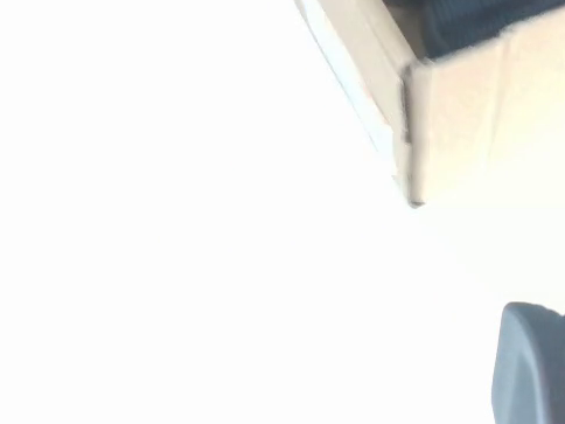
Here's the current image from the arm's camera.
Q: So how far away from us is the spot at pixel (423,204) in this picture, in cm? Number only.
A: 37.4
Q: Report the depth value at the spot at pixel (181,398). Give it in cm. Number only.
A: 35.0
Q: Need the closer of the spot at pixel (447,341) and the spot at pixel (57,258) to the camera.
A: spot at pixel (447,341)
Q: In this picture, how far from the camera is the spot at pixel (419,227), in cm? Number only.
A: 36.8
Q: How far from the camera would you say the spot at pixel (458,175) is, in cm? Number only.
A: 36.1
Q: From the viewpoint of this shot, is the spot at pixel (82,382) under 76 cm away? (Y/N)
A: Y.
